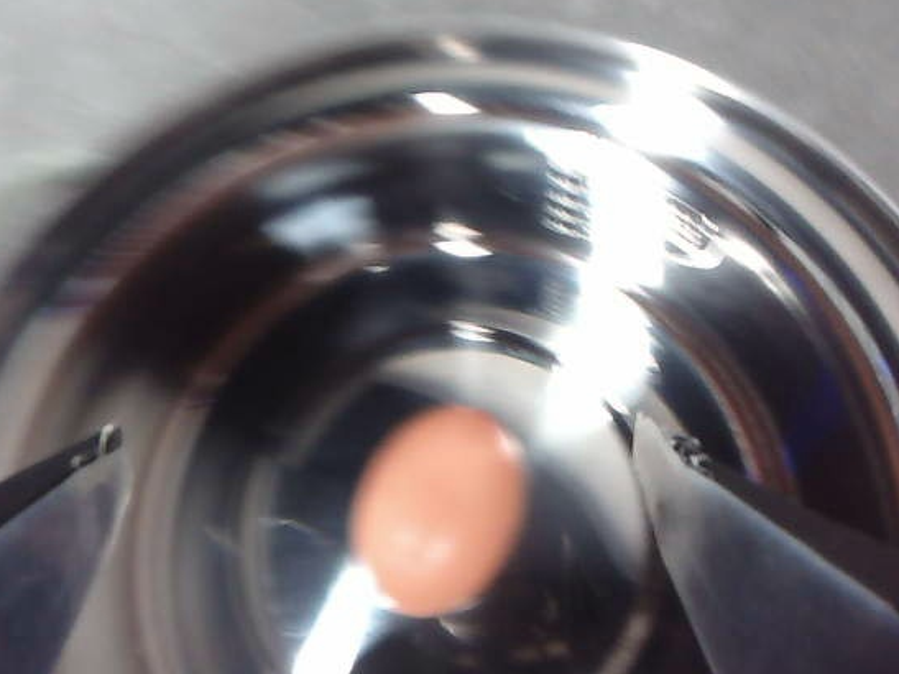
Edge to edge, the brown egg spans 5 cm.
